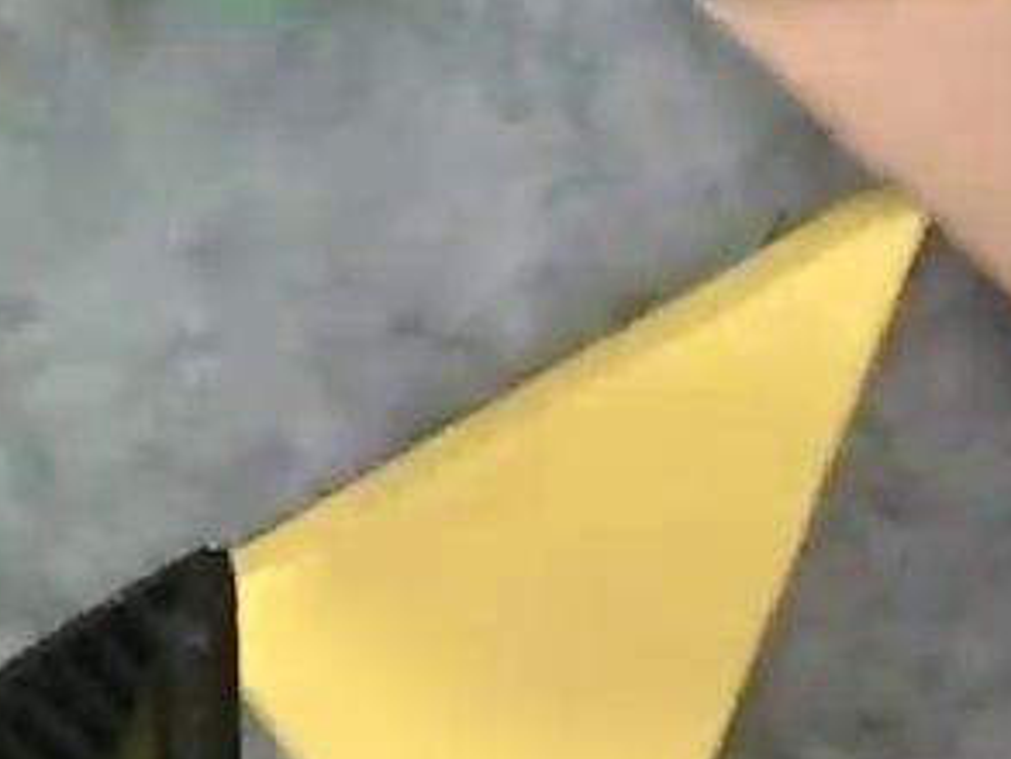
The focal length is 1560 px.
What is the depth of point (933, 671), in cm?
15.2
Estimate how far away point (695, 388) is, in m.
0.130
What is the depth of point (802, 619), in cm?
14.9
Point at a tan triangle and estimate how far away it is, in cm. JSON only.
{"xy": [1009, 94], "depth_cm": 12.2}
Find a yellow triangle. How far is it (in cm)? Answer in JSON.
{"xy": [505, 633], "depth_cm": 14.0}
